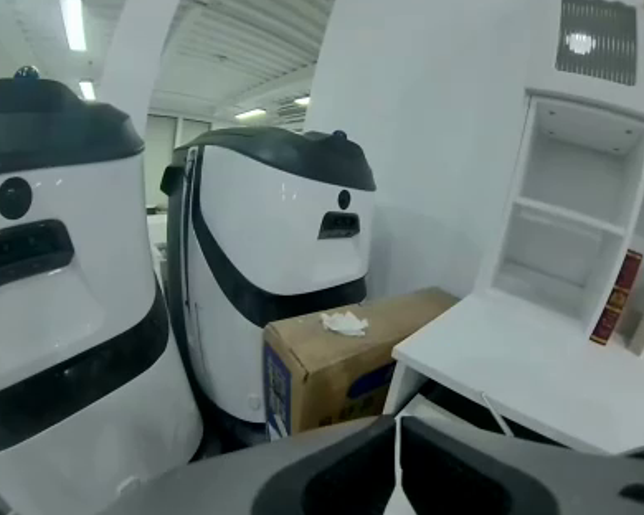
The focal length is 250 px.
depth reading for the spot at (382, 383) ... 19.0 in
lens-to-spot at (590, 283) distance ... 16.7 in
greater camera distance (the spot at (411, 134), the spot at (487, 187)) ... The spot at (411, 134)
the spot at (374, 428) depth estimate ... 3.3 in
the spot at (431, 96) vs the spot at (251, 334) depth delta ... 7.4 in
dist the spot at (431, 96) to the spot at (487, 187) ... 17.1 in
